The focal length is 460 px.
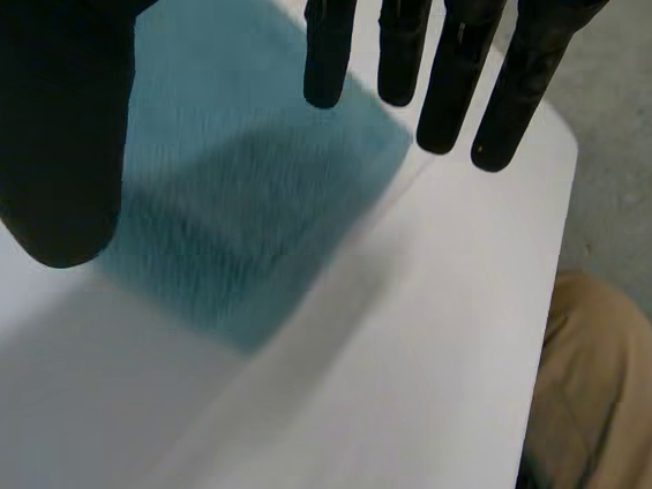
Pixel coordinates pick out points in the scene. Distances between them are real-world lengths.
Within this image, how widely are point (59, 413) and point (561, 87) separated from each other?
2.032 ft

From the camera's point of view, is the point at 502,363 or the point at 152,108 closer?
the point at 152,108

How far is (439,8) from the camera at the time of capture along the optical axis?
1.719ft

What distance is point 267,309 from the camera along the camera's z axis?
0.605ft

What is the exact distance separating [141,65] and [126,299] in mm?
118

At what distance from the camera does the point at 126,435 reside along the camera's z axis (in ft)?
0.441

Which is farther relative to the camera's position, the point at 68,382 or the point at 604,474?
the point at 604,474

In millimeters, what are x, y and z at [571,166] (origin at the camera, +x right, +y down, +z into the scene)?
(271, -86, 499)

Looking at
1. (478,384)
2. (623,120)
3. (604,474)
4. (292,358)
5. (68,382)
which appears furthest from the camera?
(623,120)

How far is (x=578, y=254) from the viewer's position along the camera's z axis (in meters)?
0.671

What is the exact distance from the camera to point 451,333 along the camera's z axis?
239 millimetres

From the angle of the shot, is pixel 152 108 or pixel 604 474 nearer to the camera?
pixel 152 108

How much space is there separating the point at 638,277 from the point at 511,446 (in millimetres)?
543

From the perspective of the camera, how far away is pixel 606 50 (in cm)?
52.0

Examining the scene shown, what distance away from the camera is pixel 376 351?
203mm

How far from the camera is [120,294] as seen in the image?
15.3 cm

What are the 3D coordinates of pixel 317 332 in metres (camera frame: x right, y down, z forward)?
(-0.003, 0.037, 0.190)

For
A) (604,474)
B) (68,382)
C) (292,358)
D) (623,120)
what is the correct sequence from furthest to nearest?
(623,120)
(604,474)
(292,358)
(68,382)

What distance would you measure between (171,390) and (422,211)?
7.19 inches

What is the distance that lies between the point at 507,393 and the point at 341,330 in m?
0.112

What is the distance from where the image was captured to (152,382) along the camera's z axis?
14.5 cm

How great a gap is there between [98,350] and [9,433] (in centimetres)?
3.0

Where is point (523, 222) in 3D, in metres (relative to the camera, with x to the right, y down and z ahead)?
(0.152, -0.017, 0.352)
